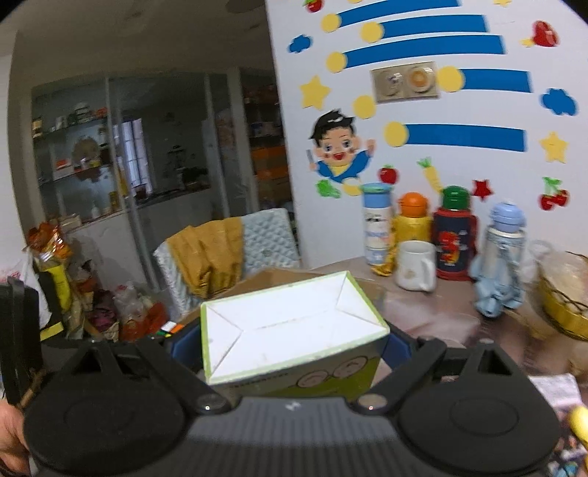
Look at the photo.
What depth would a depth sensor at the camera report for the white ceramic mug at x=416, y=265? 1.6 feet.
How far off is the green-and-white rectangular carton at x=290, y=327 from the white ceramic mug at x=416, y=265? 1.5 feet.
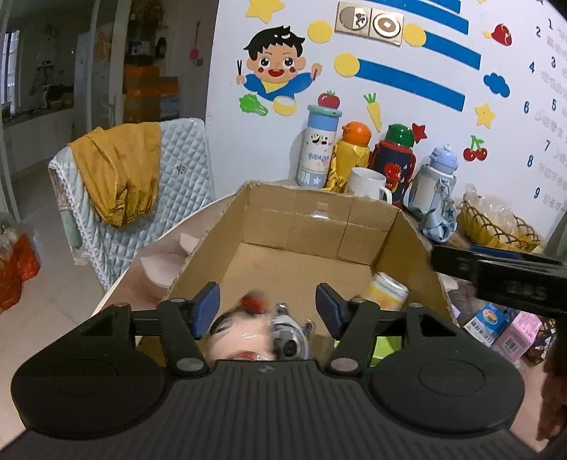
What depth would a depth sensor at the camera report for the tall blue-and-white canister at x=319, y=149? 1.9 feet.
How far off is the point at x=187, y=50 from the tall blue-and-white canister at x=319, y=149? 9.5 feet.
